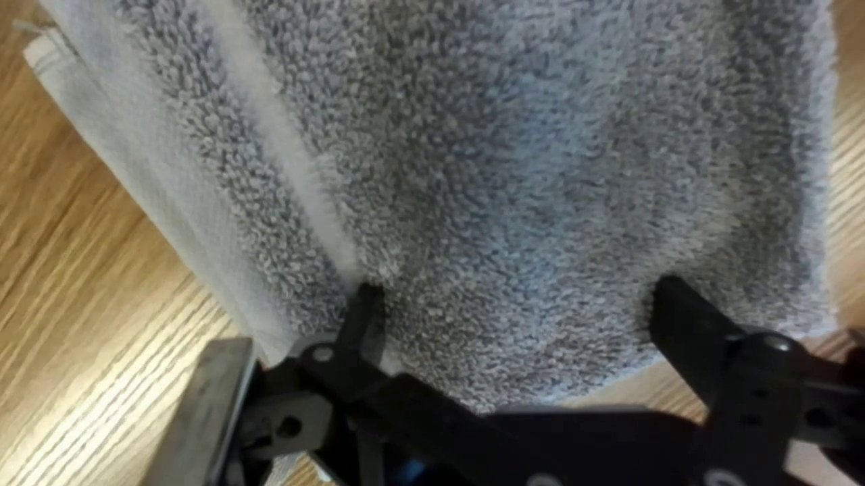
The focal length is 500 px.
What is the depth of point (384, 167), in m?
0.143
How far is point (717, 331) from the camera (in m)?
0.127
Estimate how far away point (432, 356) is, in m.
0.167
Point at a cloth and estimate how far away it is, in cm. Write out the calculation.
Location: (513, 155)
Edges: (140, 205), (827, 205)
Span in pixels = 827 - 140 = 687 px
Actual span: about 20.1 cm
Distance = focal length * actual span / span in pixels = 500 * 20.1 / 687 = 14.6 cm
